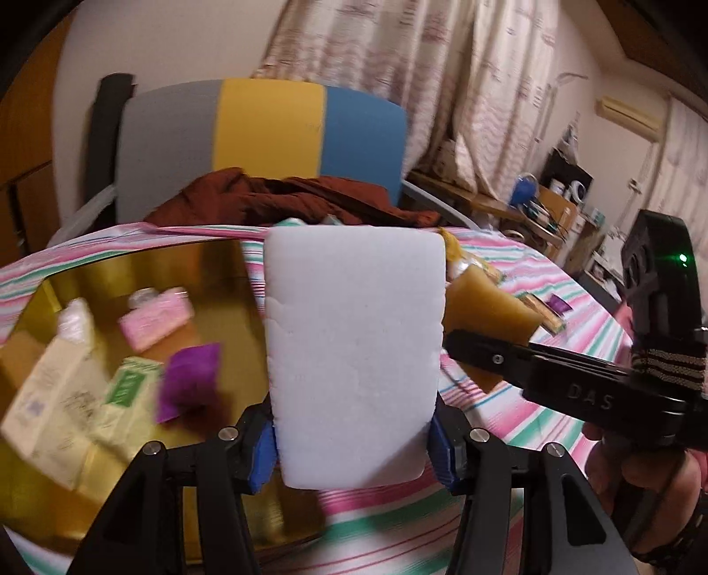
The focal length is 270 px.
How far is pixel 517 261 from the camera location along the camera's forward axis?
1.934 feet

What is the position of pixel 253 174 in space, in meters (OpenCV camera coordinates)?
(-0.336, -0.463, 0.801)

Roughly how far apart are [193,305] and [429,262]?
0.823 feet

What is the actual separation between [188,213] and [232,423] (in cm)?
44.3

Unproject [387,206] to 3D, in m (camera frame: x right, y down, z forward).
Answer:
(0.091, -0.261, 0.649)

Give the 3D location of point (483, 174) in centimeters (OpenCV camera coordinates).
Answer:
(72.0, -74.1, 122.2)

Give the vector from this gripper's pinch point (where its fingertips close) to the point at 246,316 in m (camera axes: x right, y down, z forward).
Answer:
(-0.103, -0.028, 0.123)

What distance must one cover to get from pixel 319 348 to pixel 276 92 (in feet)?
3.31

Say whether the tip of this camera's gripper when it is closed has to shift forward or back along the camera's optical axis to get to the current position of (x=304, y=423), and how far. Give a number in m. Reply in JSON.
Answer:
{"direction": "back", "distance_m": 0.046}

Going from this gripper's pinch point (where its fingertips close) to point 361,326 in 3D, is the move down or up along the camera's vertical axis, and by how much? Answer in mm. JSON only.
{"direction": "up", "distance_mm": 30}

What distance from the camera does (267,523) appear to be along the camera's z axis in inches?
4.74

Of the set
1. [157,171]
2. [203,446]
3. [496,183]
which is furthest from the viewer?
[496,183]

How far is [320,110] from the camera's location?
782 mm

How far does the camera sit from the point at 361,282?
0.262ft

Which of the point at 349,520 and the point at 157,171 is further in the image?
the point at 157,171

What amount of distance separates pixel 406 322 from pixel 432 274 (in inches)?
0.67

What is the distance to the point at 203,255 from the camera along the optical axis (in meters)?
0.26

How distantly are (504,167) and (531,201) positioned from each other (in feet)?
1.56

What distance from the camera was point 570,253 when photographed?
1.88 m

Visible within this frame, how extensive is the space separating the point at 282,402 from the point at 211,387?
0.10 metres

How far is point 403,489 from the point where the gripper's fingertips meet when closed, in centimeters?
9.7

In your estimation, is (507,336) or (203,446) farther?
(507,336)

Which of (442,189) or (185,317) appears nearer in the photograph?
(185,317)

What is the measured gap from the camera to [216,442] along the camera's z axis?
7.0 centimetres

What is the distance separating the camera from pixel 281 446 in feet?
0.29

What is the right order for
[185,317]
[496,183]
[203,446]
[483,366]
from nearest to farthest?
1. [203,446]
2. [483,366]
3. [185,317]
4. [496,183]

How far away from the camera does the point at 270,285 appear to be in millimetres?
78
